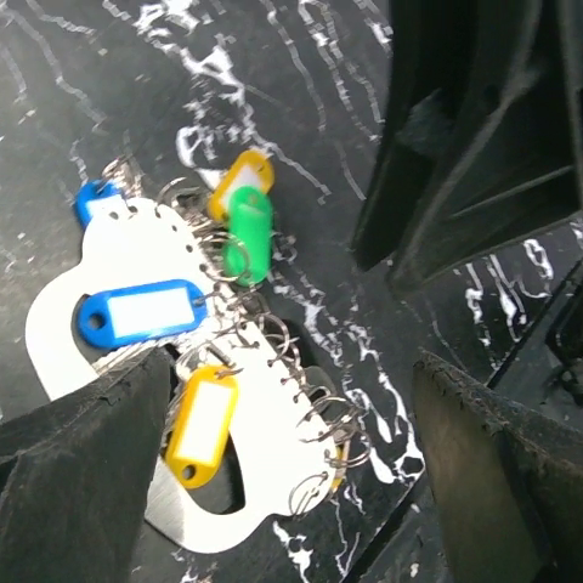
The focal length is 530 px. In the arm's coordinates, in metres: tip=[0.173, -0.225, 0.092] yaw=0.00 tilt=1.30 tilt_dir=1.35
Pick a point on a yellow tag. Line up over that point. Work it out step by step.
Yellow tag: pixel (193, 456)
Where the gripper would land: (166, 393)
Gap right in the picture ≈ 0.010 m
Gap up in the picture ≈ -0.023 m
Picture right, in the arm's axes = (cos(yaw), sin(yaw)) = (cos(0.00), sin(0.00)) = (1.000, 0.000)
Picture up, in the arm's axes = (-sin(yaw), cos(yaw)) = (0.000, 1.000)
Move = gap right × picture right + gap up × picture up = 0.010 × (1.000, 0.000) + (-0.023) × (0.000, 1.000) = (0.010, -0.023) m
Goal = tip + move = (0.173, -0.225) + (0.010, -0.023) = (0.183, -0.248) m
Distance to move = √(0.010² + (-0.023)²) = 0.025 m
Lined up already (within 0.02 m)? 0.025 ≥ 0.02, so no
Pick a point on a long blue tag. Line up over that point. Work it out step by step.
Long blue tag: pixel (136, 315)
Where the gripper would land: (166, 393)
Gap right in the picture ≈ -0.020 m
Gap up in the picture ≈ 0.027 m
Picture right, in the arm's axes = (cos(yaw), sin(yaw)) = (cos(0.00), sin(0.00)) = (1.000, 0.000)
Picture up, in the arm's axes = (-sin(yaw), cos(yaw)) = (0.000, 1.000)
Move = gap right × picture right + gap up × picture up = -0.020 × (1.000, 0.000) + 0.027 × (0.000, 1.000) = (-0.020, 0.027) m
Goal = tip + move = (0.173, -0.225) + (-0.020, 0.027) = (0.153, -0.198) m
Distance to move = √((-0.020)² + 0.027²) = 0.034 m
Lined up already (within 0.02 m)? 0.034 ≥ 0.02, so no
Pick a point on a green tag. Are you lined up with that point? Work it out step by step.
Green tag: pixel (250, 209)
Where the gripper would land: (166, 393)
Gap right in the picture ≈ 0.030 m
Gap up in the picture ≈ 0.089 m
Picture right, in the arm's axes = (cos(yaw), sin(yaw)) = (cos(0.00), sin(0.00)) = (1.000, 0.000)
Picture up, in the arm's axes = (-sin(yaw), cos(yaw)) = (0.000, 1.000)
Move = gap right × picture right + gap up × picture up = 0.030 × (1.000, 0.000) + 0.089 × (0.000, 1.000) = (0.030, 0.089) m
Goal = tip + move = (0.173, -0.225) + (0.030, 0.089) = (0.203, -0.136) m
Distance to move = √(0.030² + 0.089²) = 0.094 m
Lined up (within 0.02 m)? 0.094 ≥ 0.02, so no
